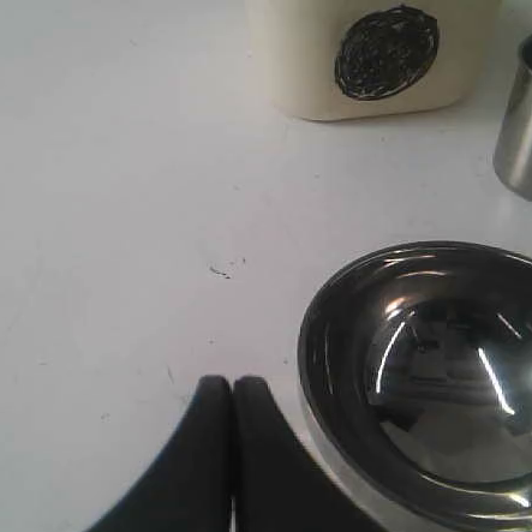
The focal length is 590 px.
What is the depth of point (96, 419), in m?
0.258
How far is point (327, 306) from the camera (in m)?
0.241
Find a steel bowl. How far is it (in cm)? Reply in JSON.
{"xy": [459, 386], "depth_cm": 24.3}
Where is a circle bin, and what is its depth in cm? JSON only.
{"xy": [376, 54], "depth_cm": 37.9}
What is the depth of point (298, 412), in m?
0.256
